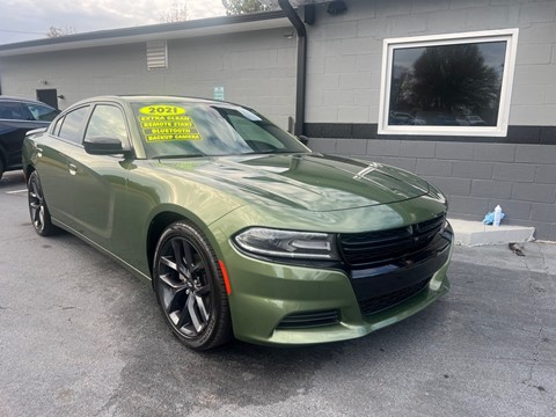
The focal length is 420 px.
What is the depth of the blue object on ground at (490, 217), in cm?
527.3
